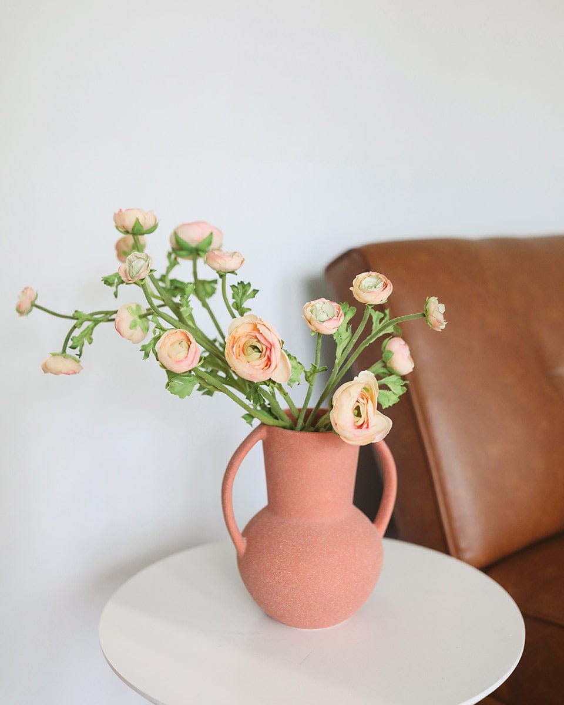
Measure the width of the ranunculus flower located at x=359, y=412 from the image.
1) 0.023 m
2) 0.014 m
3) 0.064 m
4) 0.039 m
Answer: 3
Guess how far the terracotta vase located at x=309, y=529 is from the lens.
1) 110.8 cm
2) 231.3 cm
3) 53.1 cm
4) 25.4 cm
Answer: 1
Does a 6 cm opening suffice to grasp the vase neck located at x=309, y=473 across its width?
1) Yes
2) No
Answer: 2
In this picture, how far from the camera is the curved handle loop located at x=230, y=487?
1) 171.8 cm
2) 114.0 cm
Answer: 2
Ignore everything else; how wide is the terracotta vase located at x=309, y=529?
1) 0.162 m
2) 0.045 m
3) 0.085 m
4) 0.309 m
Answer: 1
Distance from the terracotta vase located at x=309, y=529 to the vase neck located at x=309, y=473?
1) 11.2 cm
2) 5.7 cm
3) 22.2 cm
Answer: 2
